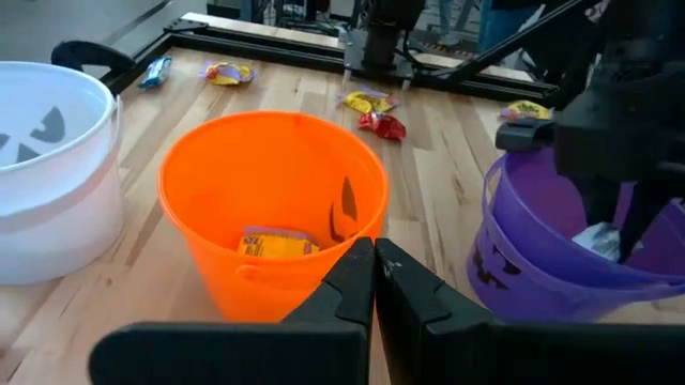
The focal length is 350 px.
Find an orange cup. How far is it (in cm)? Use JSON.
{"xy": [270, 169], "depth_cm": 29.8}
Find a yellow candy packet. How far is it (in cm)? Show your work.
Position in the image: (264, 241)
Opposite edges: (240, 240), (316, 245)
Apparent size = sqrt((316 - 240)^2 + (245 - 240)^2) = 76 px
Real size: about 6.7 cm
Depth = focal length * real size / apparent size = 350 * 6.7 / 76 = 30.9 cm
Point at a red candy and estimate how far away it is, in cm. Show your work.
Position in the image: (377, 122)
Opposite edges: (359, 118), (405, 133)
Apparent size = sqrt((405 - 359)^2 + (133 - 118)^2) = 48 px
Real size: about 6.8 cm
Depth = focal length * real size / apparent size = 350 * 6.8 / 48 = 49.6 cm
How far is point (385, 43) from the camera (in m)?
0.594
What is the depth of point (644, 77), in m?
0.204
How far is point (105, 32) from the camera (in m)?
2.578
